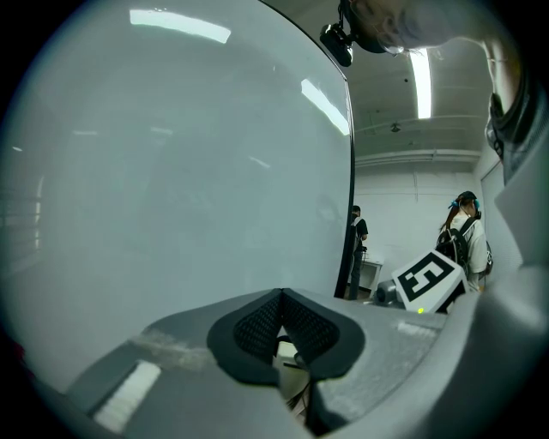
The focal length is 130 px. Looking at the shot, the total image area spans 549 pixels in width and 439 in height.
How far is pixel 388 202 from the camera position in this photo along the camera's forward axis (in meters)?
2.303

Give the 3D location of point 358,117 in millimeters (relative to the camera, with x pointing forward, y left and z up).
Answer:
(2032, -1707, 2166)

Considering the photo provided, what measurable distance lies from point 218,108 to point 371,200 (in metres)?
3.339

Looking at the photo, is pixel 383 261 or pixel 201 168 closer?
pixel 201 168

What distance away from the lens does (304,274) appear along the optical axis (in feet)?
0.650

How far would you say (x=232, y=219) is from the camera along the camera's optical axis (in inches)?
4.87

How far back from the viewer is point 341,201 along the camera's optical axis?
0.243 m

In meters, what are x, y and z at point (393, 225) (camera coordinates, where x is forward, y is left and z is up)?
(2.177, -2.437, -0.096)

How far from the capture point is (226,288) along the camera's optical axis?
123 mm

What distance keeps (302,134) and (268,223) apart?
14.0cm

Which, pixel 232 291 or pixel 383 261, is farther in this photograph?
pixel 383 261

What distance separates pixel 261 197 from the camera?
0.464 ft

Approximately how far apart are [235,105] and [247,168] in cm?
7.2

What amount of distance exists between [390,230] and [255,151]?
318.3cm

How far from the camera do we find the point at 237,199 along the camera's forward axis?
0.409 feet

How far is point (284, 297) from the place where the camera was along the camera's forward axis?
3.67 inches

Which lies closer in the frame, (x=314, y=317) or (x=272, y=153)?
(x=314, y=317)
